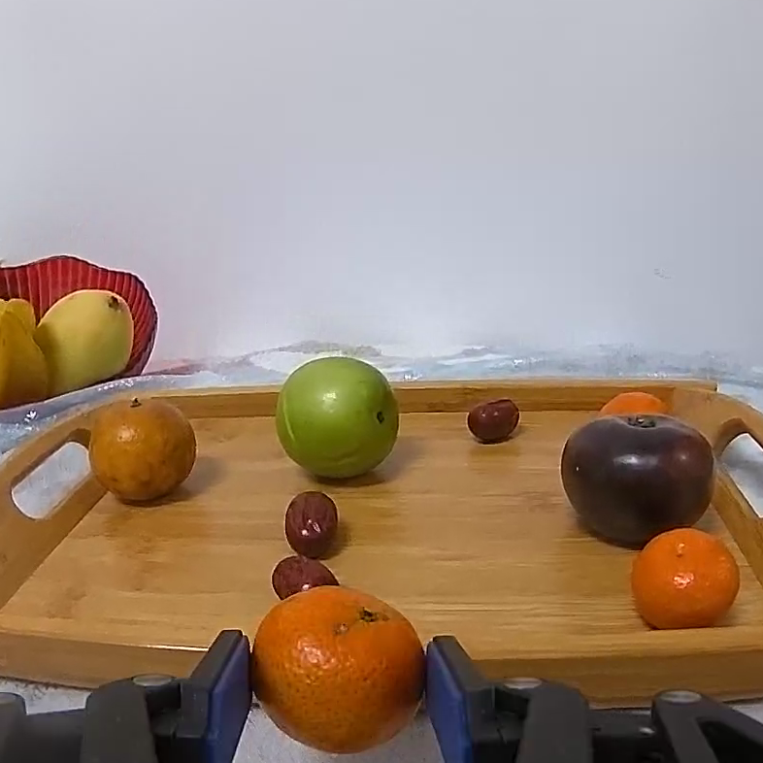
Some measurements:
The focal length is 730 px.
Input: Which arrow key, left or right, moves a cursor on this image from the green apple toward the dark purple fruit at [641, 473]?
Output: right
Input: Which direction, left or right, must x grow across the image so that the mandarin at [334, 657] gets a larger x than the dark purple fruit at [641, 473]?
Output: left
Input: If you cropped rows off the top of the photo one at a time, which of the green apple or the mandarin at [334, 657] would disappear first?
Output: the green apple
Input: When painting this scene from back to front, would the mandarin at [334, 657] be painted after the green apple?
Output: yes
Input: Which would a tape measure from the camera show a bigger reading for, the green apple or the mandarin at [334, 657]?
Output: the green apple
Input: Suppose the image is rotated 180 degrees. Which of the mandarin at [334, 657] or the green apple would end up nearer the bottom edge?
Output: the green apple
